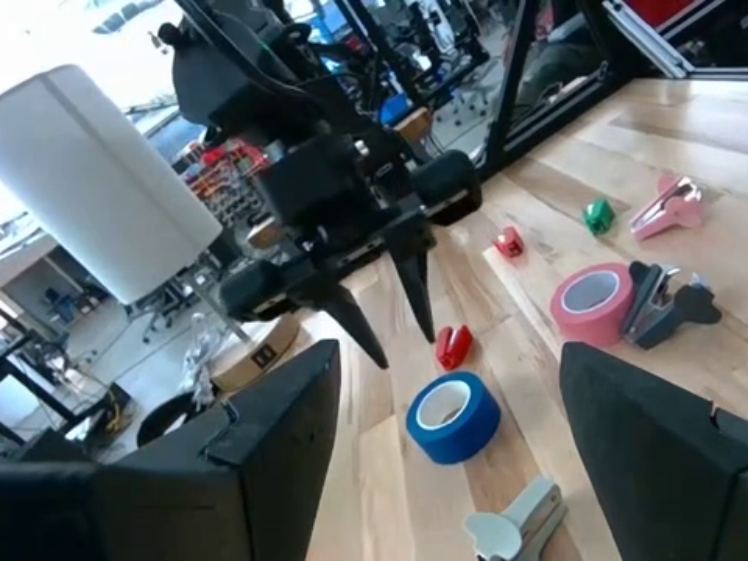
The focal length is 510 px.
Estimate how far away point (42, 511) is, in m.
0.034
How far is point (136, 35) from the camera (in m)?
3.900
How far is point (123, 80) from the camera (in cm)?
396.1
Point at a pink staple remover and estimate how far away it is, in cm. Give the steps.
Location: (672, 211)
Endpoints: (639, 212), (700, 196)
Span in the image = √((700 - 639)² + (212 - 196)²) = 63 px
Physical span ≈ 4.6 cm
Depth = focal length × physical span / span in the image = 510 × 4.6 / 63 = 37.2 cm
